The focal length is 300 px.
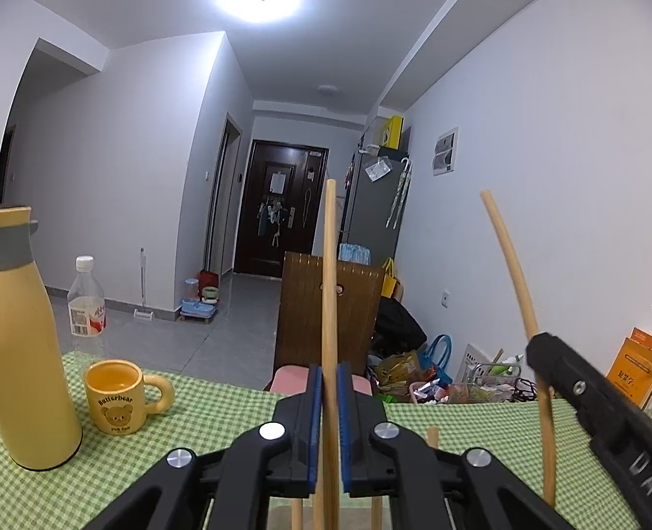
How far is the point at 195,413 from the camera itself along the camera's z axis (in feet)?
1.34

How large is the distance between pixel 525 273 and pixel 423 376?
2.501 feet

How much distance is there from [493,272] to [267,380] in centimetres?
149.0

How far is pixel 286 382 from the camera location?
103.0 cm

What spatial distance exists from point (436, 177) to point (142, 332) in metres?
2.65

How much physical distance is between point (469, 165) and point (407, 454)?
1.97 m

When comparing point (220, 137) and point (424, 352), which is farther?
point (220, 137)

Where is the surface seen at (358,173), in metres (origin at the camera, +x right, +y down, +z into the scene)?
(0.315, -0.902, 2.853)

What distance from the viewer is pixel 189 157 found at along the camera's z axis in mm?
2249

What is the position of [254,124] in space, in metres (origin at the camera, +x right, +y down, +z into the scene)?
(-1.102, -2.233, 4.275)

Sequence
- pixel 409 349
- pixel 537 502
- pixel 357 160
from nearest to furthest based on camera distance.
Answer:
pixel 537 502 → pixel 409 349 → pixel 357 160

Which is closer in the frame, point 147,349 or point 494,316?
point 494,316

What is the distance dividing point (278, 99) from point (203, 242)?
94.32 inches

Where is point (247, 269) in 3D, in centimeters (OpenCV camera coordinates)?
(-122.5, 5.6, 463.3)

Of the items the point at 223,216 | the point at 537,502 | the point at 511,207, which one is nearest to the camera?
the point at 537,502

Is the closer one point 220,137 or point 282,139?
point 220,137

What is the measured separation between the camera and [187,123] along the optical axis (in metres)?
2.18

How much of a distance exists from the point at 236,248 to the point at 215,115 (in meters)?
2.36

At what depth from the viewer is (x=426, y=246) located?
7.363 feet

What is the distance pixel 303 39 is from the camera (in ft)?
7.37

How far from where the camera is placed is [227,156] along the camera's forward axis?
3.55 m

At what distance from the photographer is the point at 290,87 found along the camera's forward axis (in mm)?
3444

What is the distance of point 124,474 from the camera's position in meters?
0.24
